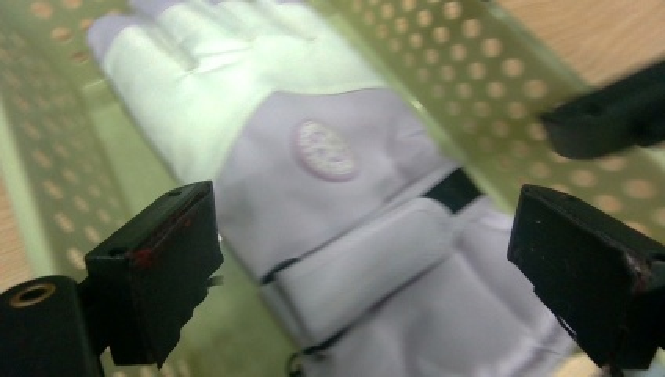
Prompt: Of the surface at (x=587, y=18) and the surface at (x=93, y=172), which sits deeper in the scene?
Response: The surface at (x=587, y=18)

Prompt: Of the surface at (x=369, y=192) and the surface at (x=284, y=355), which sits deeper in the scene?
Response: The surface at (x=284, y=355)

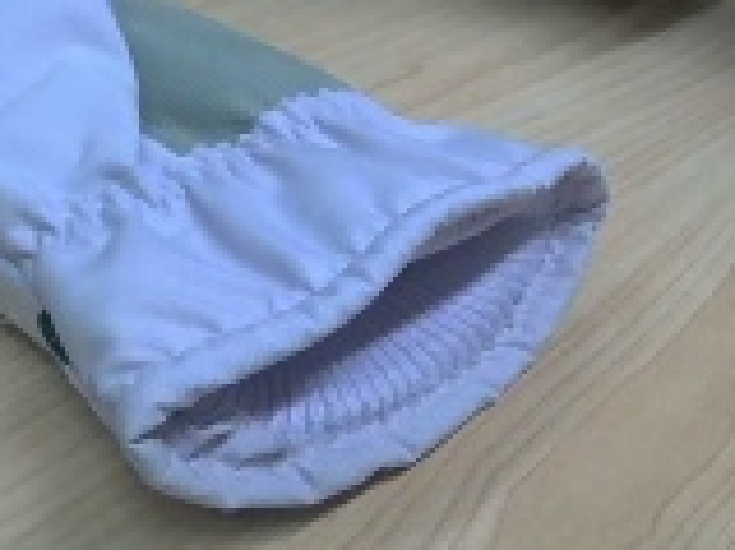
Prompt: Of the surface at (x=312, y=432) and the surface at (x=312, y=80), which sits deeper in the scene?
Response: The surface at (x=312, y=80)

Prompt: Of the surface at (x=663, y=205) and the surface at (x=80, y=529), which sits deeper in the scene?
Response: The surface at (x=663, y=205)

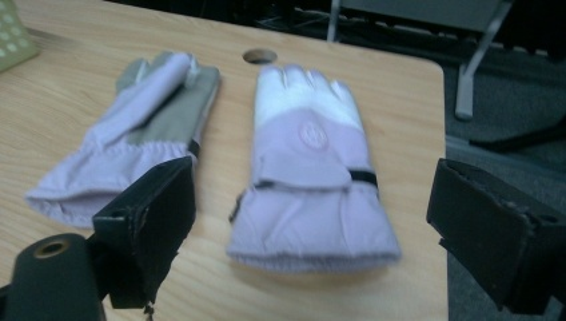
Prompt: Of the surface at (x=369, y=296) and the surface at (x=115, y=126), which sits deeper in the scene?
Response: The surface at (x=115, y=126)

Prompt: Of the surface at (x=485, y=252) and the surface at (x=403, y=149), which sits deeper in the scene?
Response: The surface at (x=403, y=149)

